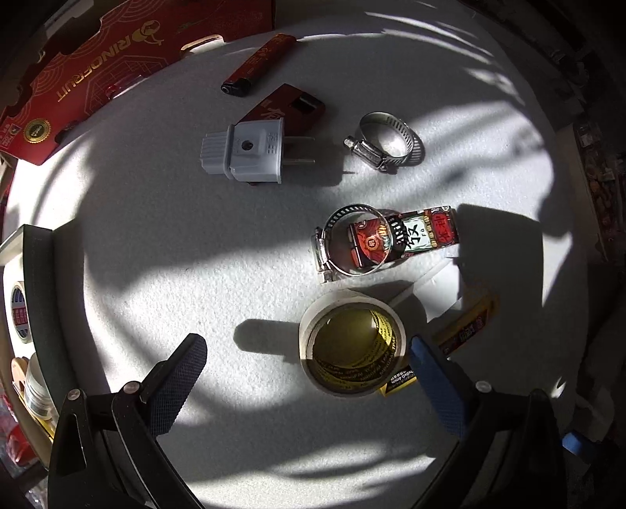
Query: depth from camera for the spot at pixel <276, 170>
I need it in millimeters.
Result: 102
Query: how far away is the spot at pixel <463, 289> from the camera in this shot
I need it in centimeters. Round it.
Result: 12
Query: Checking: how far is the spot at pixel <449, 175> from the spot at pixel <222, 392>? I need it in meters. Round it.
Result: 0.20
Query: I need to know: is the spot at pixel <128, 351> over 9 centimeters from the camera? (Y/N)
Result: Y
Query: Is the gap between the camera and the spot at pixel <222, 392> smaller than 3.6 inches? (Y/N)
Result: N
